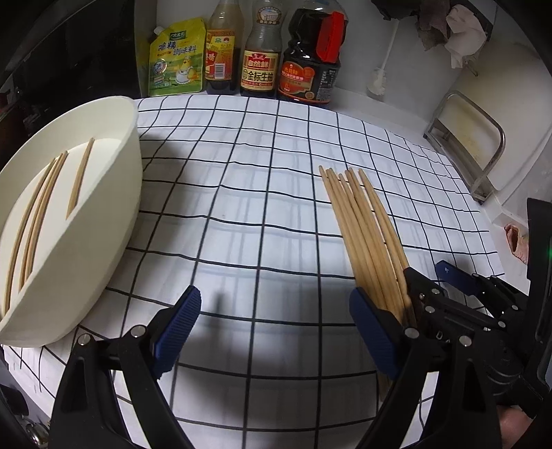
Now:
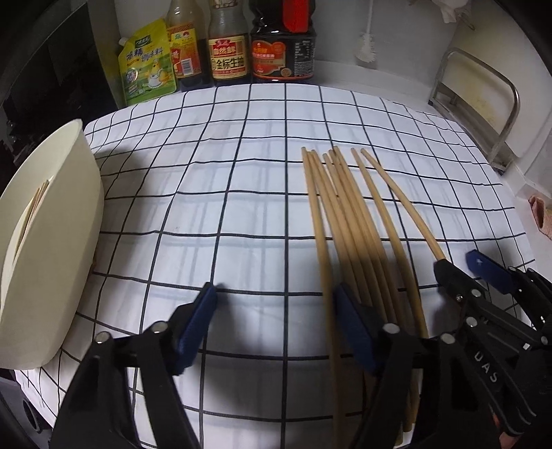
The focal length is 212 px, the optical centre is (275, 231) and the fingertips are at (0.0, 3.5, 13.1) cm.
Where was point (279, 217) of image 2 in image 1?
[310, 217]
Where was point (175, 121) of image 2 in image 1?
[207, 120]
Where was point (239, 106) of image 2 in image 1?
[269, 119]
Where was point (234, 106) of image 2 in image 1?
[264, 118]
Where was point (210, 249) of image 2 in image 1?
[256, 236]
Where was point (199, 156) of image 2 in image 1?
[237, 157]
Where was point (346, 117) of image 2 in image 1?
[357, 143]
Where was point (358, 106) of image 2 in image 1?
[367, 135]
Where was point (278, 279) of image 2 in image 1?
[313, 265]
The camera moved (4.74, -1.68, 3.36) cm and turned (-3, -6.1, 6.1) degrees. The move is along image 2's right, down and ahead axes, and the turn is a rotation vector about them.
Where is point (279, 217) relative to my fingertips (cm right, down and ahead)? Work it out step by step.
Match in image 1: (310, 217)
Lens distortion: small
With the camera's turn undone = (310, 217) rotated by (3, 6.1, -6.1) degrees = (332, 200)
Shift in x = 332 - 279 = 53 px
Pixels from centre = 332 - 275 = 57 px
Depth = (focal length * move right - pixels from centre * move ahead) / shift = (212 * 4.74 - 57 * 3.36) / 53 = (1004.88 - 191.52) / 53 = 813.36 / 53 = 15.3 cm
Right of the camera = (x - centre x) * depth / focal length = (279 - 275) * 15.3 / 212 = 0.3 cm
Down from the camera = (y - centre y) * depth / focal length = (217 - 231) * 15.3 / 212 = -1.0 cm
From the fingertips = (right, down, depth) - fingertips = (0.3, -1.0, 15.3) - (0.0, 3.5, 13.1) = (0.3, -4.5, 2.2) cm
Would the fingertips close on that exact spot? no
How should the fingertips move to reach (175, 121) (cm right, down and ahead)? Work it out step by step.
Match in image 1: (207, 120)
Lens distortion: too large to triangulate
Estimated depth ~ 23.2 cm
Right of the camera ~ -13.5 cm
Down from the camera ~ -14.7 cm
From the fingertips = (right, down, depth) - fingertips = (-13.5, -14.7, 23.2) - (0.0, 3.5, 13.1) = (-13.5, -18.2, 10.1) cm
Would the fingertips close on that exact spot? no
